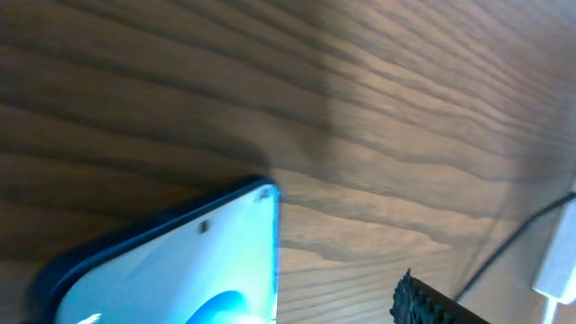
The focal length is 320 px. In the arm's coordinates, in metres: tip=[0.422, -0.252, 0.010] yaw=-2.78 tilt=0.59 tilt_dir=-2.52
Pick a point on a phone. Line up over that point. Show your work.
Phone: pixel (162, 291)
Spot straight below the gripper: (244, 280)
Error right in the picture ≈ -0.026 m
Error up in the picture ≈ 0.010 m, ignoring height (the point only appears below the landing spot because of the viewpoint)
Picture right, in the arm's axes = (cos(yaw), sin(yaw)) = (cos(-2.78), sin(-2.78)) = (-0.935, -0.354)
Picture up, in the arm's axes = (-sin(yaw), cos(yaw)) = (0.354, -0.935)
Move = error right × picture right + error up × picture up = -0.026 × (-0.935, -0.354) + 0.010 × (0.354, -0.935) = (0.028, 0.000) m
Goal = tip + move = (0.422, -0.252) + (0.028, 0.000) = (0.450, -0.252) m
Length of the move = √(0.028² + 0.000²) = 0.028 m
Lined up before the move (within 0.02 m)? 0.028 ≥ 0.02, so no
